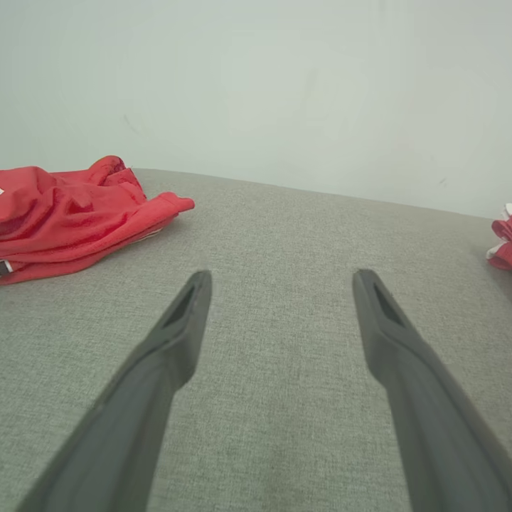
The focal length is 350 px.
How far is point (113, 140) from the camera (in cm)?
63.9
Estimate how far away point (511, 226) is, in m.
0.309
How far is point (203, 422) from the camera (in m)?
0.188
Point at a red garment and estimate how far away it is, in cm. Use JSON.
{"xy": [10, 226], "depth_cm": 24.0}
